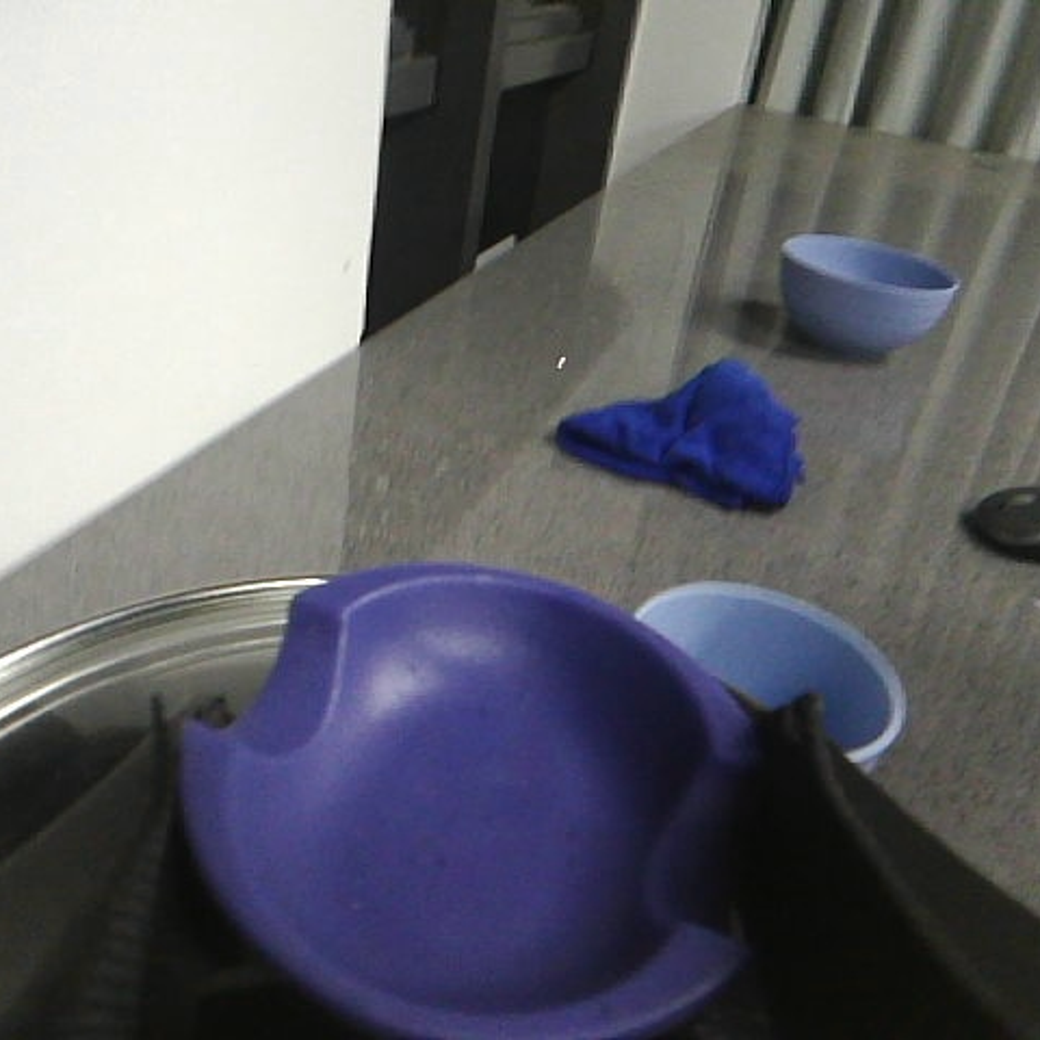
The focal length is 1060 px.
Is the small blue bowl at (865, 297) narrow enough for the jaws at an opening of 10 cm? Reply YES or NO. NO
Imagine sliding the small blue bowl at (865, 297) to where the blue cloth at (716, 438) is: how far left/right, up/down and forward/back does it go, by the camera's axes? 15.9 cm to the left, 12.0 cm down and 19.4 cm back
